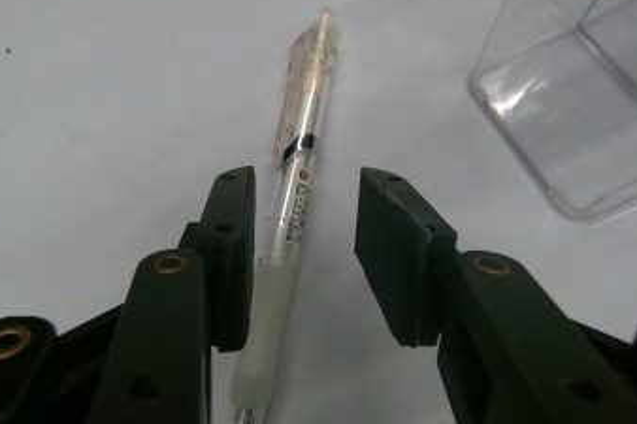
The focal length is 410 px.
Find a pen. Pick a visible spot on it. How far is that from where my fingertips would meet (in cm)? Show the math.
Where the fingertips would meet: pixel (315, 205), depth ≈ 11.2 cm
Pen: pixel (304, 89), depth ≈ 14.1 cm
Ahead = object depth - fingertip depth = 14.1 - 11.2 = 2.9 cm
Right of the fingertips ≈ -0.1 cm
Down from the fingertips ≈ -4.0 cm
Distance = √(ahead² + right² + down²) = √(2.9² + (-0.1)² + (-4.0)²) = 4.9 cm
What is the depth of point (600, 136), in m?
0.125
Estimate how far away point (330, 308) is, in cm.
12.1
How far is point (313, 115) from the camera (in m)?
0.137
